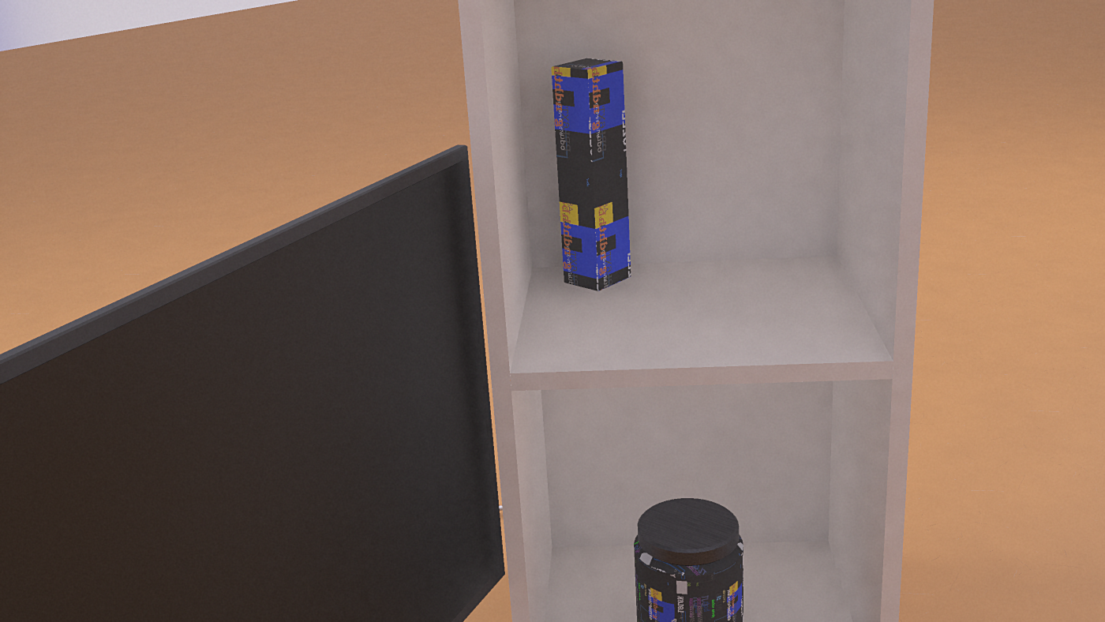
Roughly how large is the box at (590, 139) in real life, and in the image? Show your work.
True size ≈ 18.9 cm
Edges: (586, 58), (600, 290)
Apparent size = √((600 - 586)² + (290 - 58)²) = 232 px
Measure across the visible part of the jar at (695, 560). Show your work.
True size ≈ 8.4 cm
Edges: (634, 560), (743, 560)
Apparent size = 743 - 634 = 109 px
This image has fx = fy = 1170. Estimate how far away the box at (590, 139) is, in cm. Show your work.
Distance from the camera = focal length × true size / apparent size = 1170 × 18.9 / 232 = 95.3 cm
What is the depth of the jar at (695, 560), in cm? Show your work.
Distance from the camera = focal length × true size / apparent size = 1170 × 8.4 / 109 = 90.2 cm
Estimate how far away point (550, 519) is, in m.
1.133
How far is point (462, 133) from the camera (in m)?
2.983
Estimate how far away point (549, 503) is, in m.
1.126
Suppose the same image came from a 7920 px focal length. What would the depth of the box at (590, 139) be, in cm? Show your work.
Distance from the camera = focal length × true size / apparent size = 7920 × 18.9 / 232 = 645.2 cm
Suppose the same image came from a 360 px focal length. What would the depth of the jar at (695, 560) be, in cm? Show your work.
Distance from the camera = focal length × true size / apparent size = 360 × 8.4 / 109 = 27.7 cm
